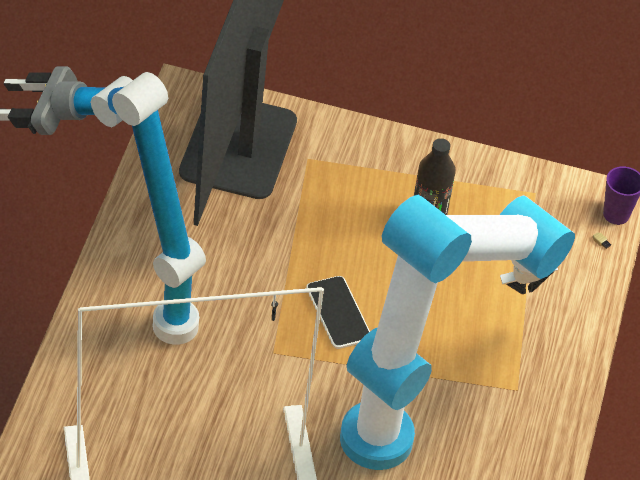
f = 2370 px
How far is the phone at 339,312 from me, looking through this camera, in meters?
Answer: Roughly 4.00 meters.
Which of the surface at 57,16 or the cup at 621,194 is the shorter distance from the camera?
Answer: That's the cup at 621,194.
Give the depth of the bottle at 436,176 relative to the camera. Give it in meters.
Answer: About 4.02 meters.
From the camera's point of view, is the surface at 598,160 or the surface at 266,253 farther away?
Answer: My answer is the surface at 598,160.
Tell me: the monitor at 238,112 or the surface at 426,232, which is nearer the camera?
Answer: The surface at 426,232.
